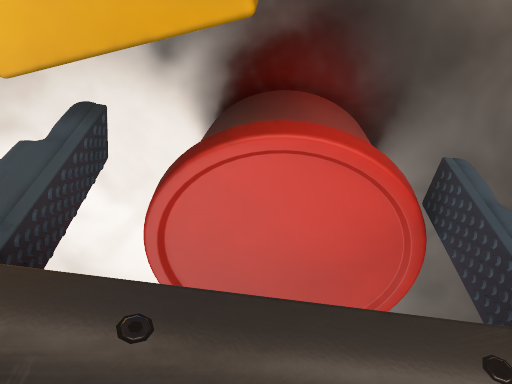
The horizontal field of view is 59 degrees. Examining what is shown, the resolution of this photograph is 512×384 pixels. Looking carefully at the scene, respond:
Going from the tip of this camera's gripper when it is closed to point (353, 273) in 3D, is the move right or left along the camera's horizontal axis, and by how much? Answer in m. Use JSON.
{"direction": "right", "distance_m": 0.028}

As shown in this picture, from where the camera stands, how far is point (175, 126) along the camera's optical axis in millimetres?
187

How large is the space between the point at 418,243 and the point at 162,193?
82mm

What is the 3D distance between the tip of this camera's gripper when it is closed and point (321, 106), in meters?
0.027

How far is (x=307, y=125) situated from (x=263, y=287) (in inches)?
2.56

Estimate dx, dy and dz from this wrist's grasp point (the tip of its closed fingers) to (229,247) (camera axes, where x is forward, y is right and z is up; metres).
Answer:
(0.000, -0.015, -0.031)

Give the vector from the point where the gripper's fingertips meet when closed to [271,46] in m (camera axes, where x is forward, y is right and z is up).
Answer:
(0.013, -0.001, 0.041)

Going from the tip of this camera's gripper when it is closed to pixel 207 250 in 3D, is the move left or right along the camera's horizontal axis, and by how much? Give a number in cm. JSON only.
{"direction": "left", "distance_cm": 2.3}

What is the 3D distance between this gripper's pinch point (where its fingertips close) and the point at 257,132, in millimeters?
27

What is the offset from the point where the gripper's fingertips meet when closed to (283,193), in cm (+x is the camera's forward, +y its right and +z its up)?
(-1.4, 0.2, -1.2)

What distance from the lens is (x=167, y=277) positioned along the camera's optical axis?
6.33 inches

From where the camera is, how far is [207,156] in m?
0.129

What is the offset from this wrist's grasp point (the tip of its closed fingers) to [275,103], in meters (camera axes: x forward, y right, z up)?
(0.006, 0.001, 0.019)

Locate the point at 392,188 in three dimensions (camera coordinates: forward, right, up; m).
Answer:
(0.132, 0.040, 0.001)

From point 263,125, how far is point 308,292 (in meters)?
0.067

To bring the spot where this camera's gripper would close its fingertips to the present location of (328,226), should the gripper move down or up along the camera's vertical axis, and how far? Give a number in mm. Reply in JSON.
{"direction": "down", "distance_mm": 23}

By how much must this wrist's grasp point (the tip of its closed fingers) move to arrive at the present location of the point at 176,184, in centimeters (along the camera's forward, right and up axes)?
(-1.6, -3.0, -1.0)

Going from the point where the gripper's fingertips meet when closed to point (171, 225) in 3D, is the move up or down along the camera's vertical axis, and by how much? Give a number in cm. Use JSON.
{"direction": "down", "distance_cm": 2.3}

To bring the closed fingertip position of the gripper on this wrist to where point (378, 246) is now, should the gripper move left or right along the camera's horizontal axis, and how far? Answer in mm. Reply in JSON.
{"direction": "right", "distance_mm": 34}

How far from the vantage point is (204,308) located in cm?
6.3
